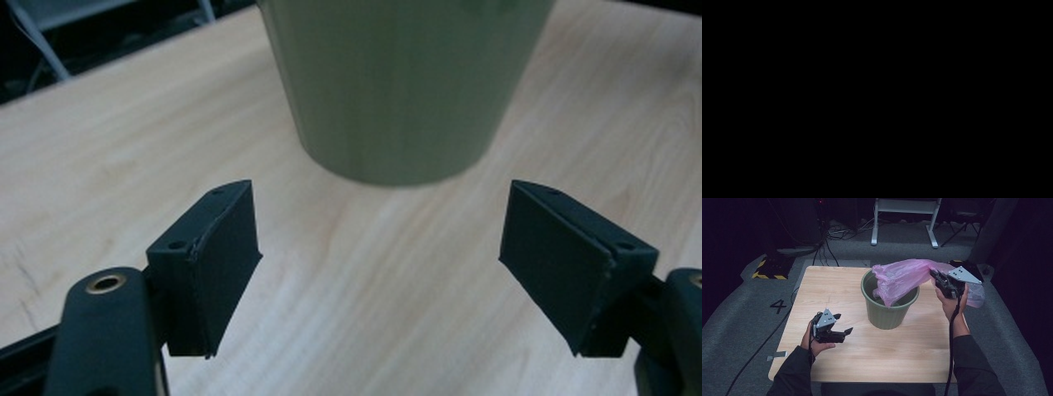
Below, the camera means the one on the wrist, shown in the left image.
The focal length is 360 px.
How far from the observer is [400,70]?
0.18 metres

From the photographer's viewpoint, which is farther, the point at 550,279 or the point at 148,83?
the point at 148,83

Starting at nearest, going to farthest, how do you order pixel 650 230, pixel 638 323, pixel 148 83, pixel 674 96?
pixel 638 323 → pixel 650 230 → pixel 674 96 → pixel 148 83

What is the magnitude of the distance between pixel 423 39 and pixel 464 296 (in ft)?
0.45

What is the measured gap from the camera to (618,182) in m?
0.25

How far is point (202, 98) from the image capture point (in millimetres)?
341

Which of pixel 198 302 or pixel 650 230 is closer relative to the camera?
pixel 198 302

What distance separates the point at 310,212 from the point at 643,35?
42.5 centimetres

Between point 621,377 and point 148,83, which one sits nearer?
point 621,377

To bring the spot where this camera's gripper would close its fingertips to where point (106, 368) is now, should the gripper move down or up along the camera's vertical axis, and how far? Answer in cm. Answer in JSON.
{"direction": "down", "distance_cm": 1.7}

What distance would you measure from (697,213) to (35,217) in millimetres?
443

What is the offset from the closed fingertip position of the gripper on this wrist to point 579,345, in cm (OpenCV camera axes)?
(3.7, 2.4, -3.8)

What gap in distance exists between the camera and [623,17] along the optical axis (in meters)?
0.42

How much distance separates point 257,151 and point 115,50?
79.60 inches

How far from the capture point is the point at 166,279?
6.8 cm

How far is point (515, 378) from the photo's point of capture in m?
0.17

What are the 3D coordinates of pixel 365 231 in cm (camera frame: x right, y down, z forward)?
(1.0, 2.2, 22.9)

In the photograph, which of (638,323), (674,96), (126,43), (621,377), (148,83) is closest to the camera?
(638,323)

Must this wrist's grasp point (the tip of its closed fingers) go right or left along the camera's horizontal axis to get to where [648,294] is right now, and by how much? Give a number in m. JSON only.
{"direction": "right", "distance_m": 0.046}

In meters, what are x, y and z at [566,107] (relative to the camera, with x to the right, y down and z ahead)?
(0.188, -0.078, 0.307)

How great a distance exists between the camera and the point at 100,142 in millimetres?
301

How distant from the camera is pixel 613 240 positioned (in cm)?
6.9

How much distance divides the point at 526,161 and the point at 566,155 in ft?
0.11

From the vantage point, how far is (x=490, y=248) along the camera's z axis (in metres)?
0.22

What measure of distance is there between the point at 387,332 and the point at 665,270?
16.4 centimetres

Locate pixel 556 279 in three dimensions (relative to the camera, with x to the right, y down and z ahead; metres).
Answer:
(0.047, 0.019, 0.080)

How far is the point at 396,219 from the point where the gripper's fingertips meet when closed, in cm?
12.4
